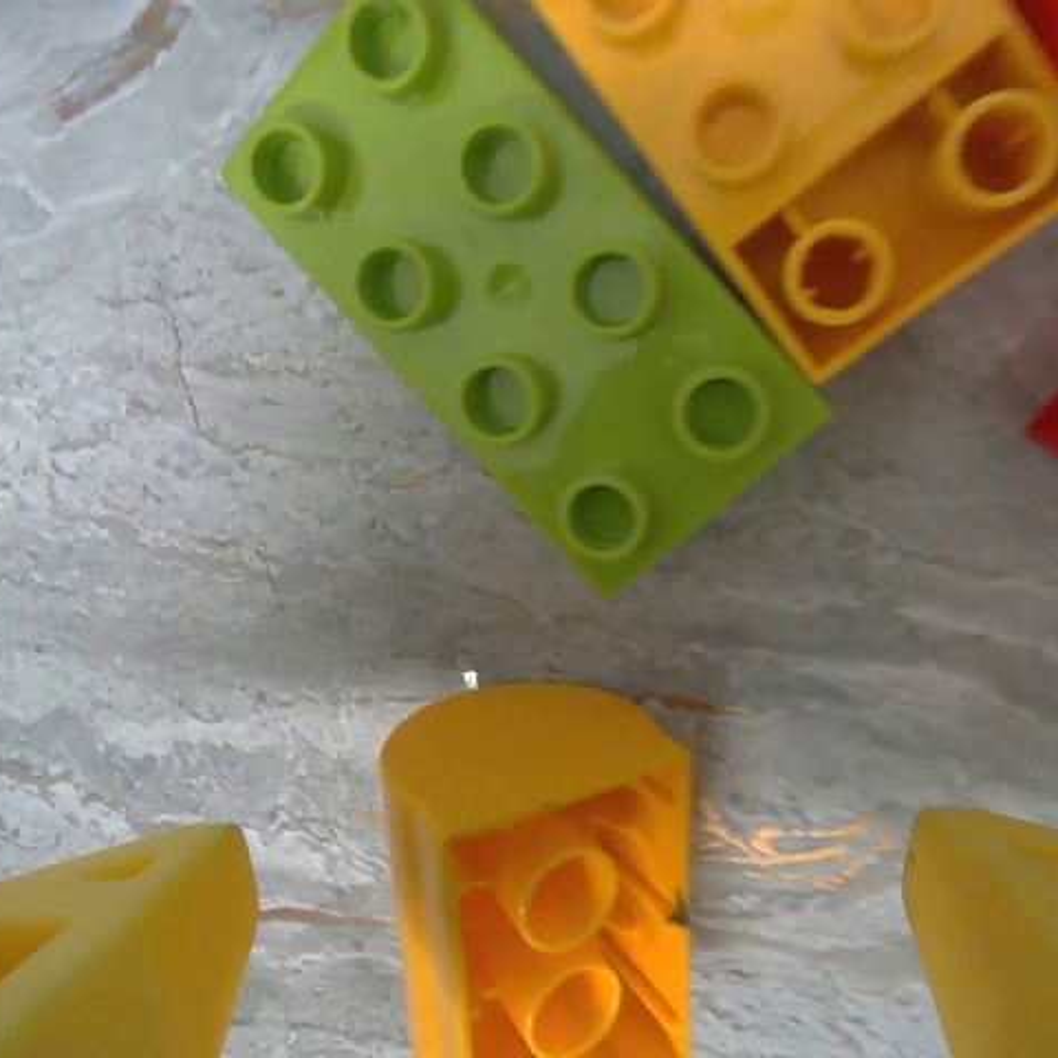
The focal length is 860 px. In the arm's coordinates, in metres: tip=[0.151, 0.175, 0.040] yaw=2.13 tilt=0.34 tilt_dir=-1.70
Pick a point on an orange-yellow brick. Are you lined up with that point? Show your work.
Orange-yellow brick: at (536, 871)
Going straight down, the gripper lands at: (590, 831)
Gap right in the picture ≈ -0.005 m
Gap up in the picture ≈ -0.003 m
Picture right, in the arm's axes = (cos(yaw), sin(yaw)) = (cos(2.13), sin(2.13)) = (-0.531, 0.848)
Picture up, in the arm's axes = (-sin(yaw), cos(yaw)) = (-0.848, -0.531)
Move = gap right × picture right + gap up × picture up = -0.005 × (-0.531, 0.848) + (-0.003) × (-0.848, -0.531) = (0.005, -0.003) m
Goal = tip + move = (0.151, 0.175) + (0.005, -0.003) = (0.156, 0.172) m
Length of the move = √(0.005² + (-0.003)²) = 0.006 m
Lined up (within 0.02 m)? 0.006 < 0.02, so yes
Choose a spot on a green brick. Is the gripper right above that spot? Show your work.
Green brick: at (523, 276)
Going straight down, the gripper lands at: (590, 831)
Gap right in the picture ≈ -0.007 m
Gap up in the picture ≈ 0.061 m
Picture right, in the arm's axes = (cos(yaw), sin(yaw)) = (cos(2.13), sin(2.13)) = (-0.531, 0.848)
Picture up, in the arm's axes = (-sin(yaw), cos(yaw)) = (-0.848, -0.531)
Move = gap right × picture right + gap up × picture up = -0.007 × (-0.531, 0.848) + 0.061 × (-0.848, -0.531) = (-0.048, -0.038) m
Goal = tip + move = (0.151, 0.175) + (-0.048, -0.038) = (0.103, 0.137) m
Length of the move = √((-0.048)² + (-0.038)²) = 0.061 m
Lined up (within 0.02 m)? 0.061 ≥ 0.02, so no
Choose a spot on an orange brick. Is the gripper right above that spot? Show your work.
Orange brick: at (829, 131)
Going straight down, the gripper lands at: (590, 831)
Gap right in the picture ≈ 0.023 m
Gap up in the picture ≈ 0.073 m
Picture right, in the arm's axes = (cos(yaw), sin(yaw)) = (cos(2.13), sin(2.13)) = (-0.531, 0.848)
Picture up, in the arm's axes = (-sin(yaw), cos(yaw)) = (-0.848, -0.531)
Move = gap right × picture right + gap up × picture up = 0.023 × (-0.531, 0.848) + 0.073 × (-0.848, -0.531) = (-0.074, -0.019) m
Goal = tip + move = (0.151, 0.175) + (-0.074, -0.019) = (0.077, 0.156) m
Length of the move = √((-0.074)² + (-0.019)²) = 0.076 m
Lined up (within 0.02 m)? 0.076 ≥ 0.02, so no
